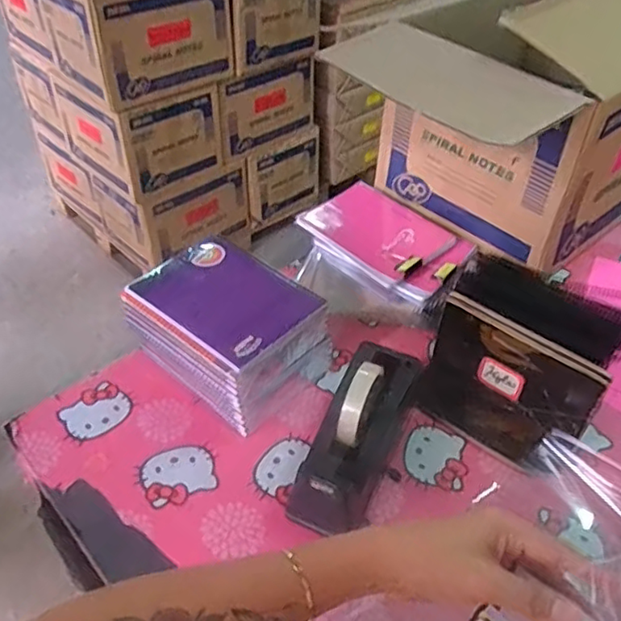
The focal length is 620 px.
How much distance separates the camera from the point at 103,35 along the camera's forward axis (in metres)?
1.728

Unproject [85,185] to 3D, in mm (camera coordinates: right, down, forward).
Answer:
(-930, -514, 2551)

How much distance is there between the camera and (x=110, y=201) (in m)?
2.328

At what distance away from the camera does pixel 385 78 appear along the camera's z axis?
0.936 meters

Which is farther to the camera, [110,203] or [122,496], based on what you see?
[110,203]

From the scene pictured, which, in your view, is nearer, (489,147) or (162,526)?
(162,526)

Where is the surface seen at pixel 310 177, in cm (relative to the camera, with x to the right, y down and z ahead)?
(0.2, -55.5, 258.6)

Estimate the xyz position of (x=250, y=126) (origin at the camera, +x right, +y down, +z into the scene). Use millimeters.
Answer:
(-216, -661, 2219)

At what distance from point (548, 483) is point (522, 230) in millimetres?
387

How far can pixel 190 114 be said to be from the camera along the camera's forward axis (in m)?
2.018

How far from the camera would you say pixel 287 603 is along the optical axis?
1.314 feet

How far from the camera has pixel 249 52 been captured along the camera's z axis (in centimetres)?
205.4

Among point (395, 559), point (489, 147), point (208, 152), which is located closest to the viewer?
point (395, 559)

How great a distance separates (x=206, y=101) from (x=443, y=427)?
1592 millimetres

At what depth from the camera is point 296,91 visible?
91.06 inches

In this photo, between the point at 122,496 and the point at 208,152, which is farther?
the point at 208,152

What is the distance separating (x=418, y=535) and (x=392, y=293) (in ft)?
1.853

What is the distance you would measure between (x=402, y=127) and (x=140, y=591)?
32.89 inches

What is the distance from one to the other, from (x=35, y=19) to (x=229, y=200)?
34.42 inches

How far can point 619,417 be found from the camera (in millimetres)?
768

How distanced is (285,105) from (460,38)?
1411mm

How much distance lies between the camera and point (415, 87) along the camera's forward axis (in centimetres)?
93.2

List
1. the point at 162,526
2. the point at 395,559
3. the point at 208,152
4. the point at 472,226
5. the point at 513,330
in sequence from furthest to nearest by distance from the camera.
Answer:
the point at 208,152 → the point at 472,226 → the point at 513,330 → the point at 162,526 → the point at 395,559
